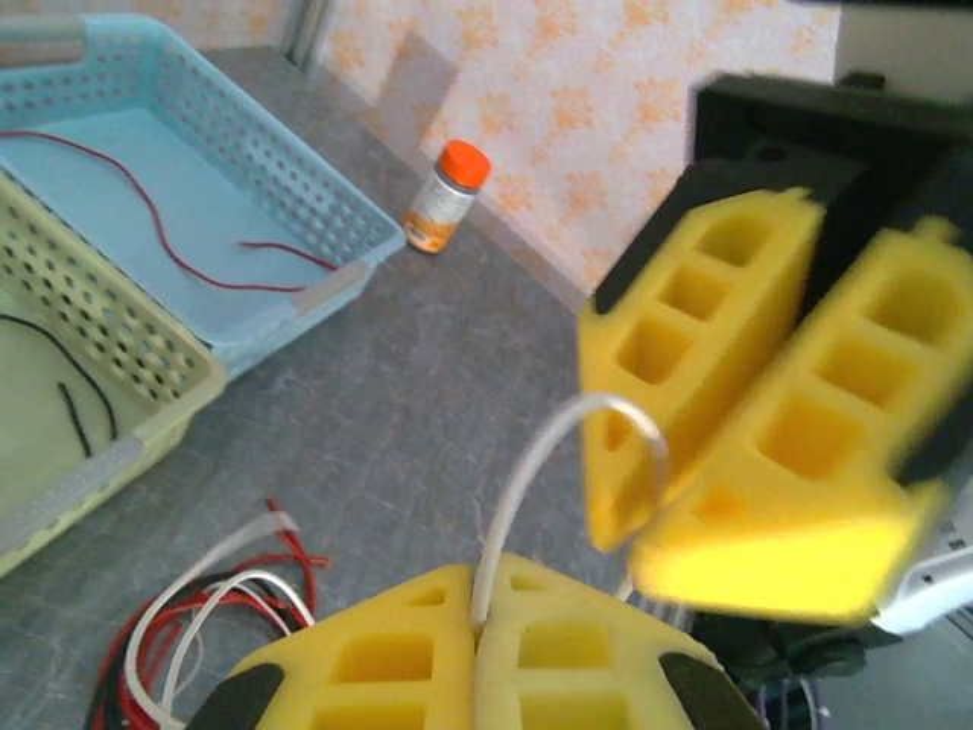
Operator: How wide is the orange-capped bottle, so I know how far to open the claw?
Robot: 1.9 inches
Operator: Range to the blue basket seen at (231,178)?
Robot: 21.2 inches
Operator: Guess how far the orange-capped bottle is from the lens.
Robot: 22.4 inches
